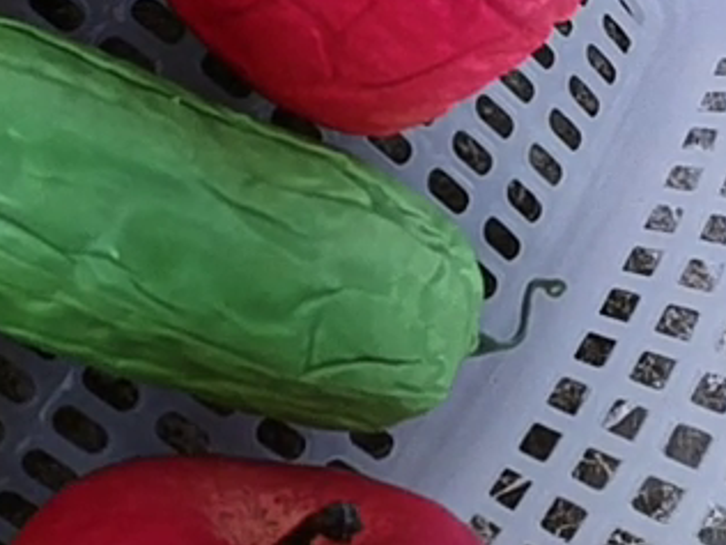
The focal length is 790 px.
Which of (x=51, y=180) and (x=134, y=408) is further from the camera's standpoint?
(x=134, y=408)

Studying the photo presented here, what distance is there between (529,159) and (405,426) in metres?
0.060

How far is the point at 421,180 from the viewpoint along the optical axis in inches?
5.92

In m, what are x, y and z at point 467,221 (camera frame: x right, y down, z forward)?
(0.021, -0.010, 0.156)

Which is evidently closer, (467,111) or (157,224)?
(157,224)

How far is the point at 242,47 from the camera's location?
0.332 ft

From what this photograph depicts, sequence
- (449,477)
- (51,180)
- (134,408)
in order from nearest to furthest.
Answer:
(51,180) < (134,408) < (449,477)

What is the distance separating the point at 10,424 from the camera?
0.124 m

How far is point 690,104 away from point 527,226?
48 mm

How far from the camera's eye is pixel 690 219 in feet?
0.495

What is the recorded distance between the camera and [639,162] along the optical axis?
16.5 centimetres

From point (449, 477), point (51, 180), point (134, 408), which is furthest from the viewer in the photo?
point (449, 477)

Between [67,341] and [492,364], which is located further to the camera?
[492,364]

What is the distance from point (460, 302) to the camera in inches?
4.56

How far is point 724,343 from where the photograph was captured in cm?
13.2

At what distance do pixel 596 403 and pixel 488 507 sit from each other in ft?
0.091

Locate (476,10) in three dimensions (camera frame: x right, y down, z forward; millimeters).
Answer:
(14, -31, 91)

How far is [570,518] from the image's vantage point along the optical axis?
133 mm

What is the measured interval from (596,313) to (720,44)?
7.1 centimetres

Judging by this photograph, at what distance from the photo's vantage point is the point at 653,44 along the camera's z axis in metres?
0.174

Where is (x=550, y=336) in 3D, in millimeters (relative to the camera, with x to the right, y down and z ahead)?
(38, 13, 157)

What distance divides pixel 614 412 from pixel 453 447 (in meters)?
0.033
